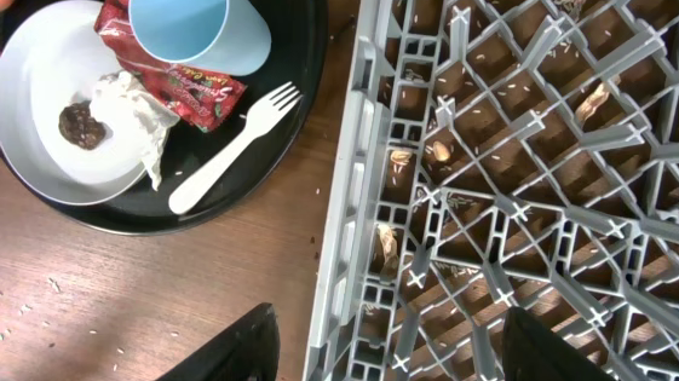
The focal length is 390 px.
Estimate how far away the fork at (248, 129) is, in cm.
36.1
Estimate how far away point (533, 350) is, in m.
0.075
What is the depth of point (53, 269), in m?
0.396
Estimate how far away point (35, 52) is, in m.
0.373
